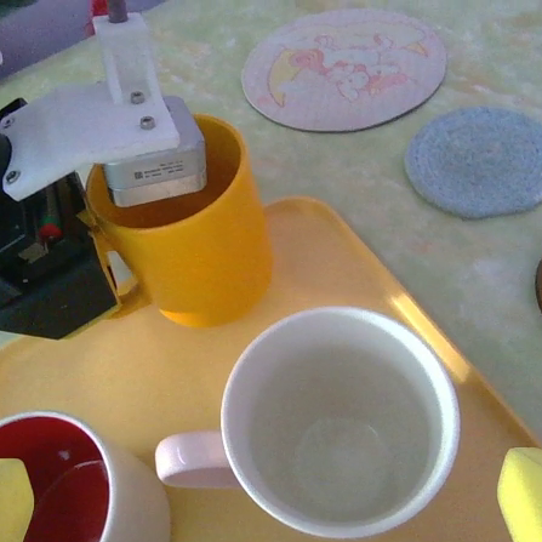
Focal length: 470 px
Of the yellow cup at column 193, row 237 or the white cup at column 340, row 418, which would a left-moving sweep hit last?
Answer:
the yellow cup
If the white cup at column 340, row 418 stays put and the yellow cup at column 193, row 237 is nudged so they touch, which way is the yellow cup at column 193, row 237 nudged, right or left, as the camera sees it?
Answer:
right
